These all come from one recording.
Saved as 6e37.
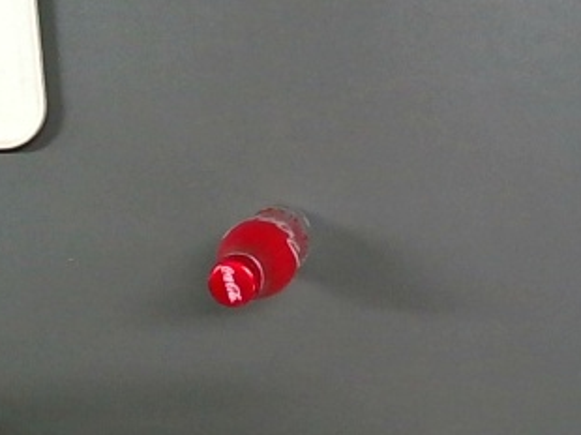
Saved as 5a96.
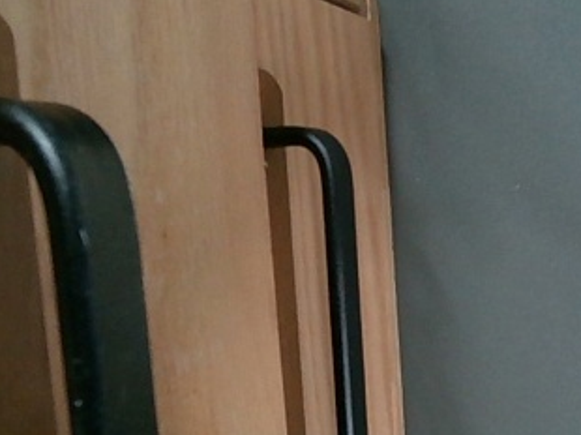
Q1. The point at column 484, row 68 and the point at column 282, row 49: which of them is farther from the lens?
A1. the point at column 484, row 68

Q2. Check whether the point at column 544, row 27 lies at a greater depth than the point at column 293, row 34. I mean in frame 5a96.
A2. yes

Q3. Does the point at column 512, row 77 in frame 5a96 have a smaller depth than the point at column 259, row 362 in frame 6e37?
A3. yes

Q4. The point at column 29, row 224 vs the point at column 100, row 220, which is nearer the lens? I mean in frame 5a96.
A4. the point at column 100, row 220

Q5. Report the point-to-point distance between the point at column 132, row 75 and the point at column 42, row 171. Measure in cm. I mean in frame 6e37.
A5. about 10.6 centimeters

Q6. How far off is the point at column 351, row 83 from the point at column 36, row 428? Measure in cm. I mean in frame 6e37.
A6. about 38.9 centimeters

